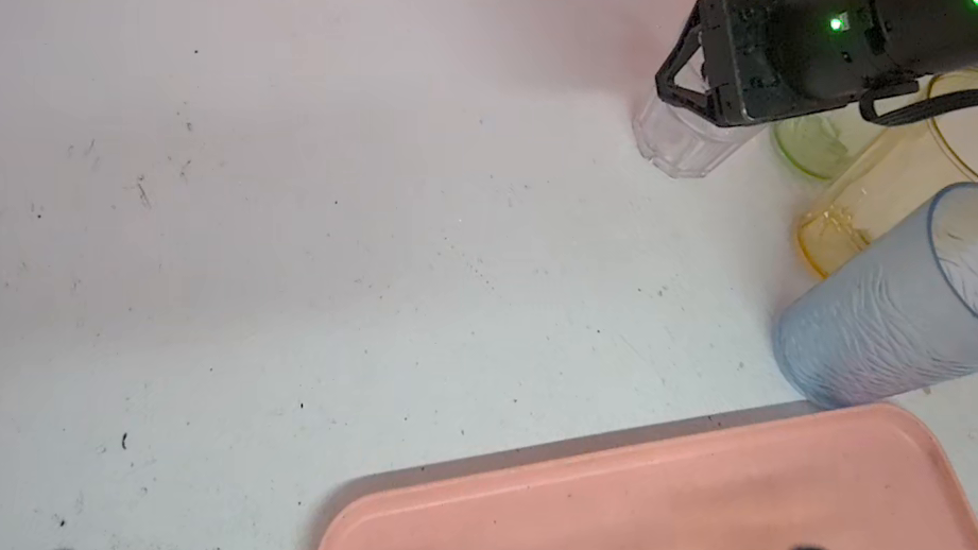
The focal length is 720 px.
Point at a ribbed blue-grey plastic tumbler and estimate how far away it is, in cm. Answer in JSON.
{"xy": [927, 320], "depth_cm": 34.9}
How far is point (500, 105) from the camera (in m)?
0.51
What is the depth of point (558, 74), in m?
0.54
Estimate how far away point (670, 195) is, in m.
0.50
